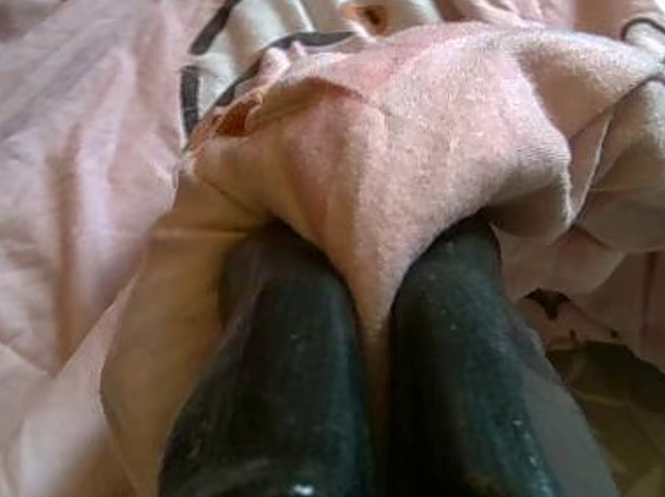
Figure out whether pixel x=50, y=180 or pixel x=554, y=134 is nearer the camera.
pixel x=554, y=134

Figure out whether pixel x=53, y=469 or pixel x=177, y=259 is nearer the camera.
pixel x=177, y=259

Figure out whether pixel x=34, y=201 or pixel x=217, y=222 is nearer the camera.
pixel x=217, y=222

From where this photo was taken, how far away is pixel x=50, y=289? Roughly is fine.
33 cm

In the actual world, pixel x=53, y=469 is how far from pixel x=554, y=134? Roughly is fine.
21 cm

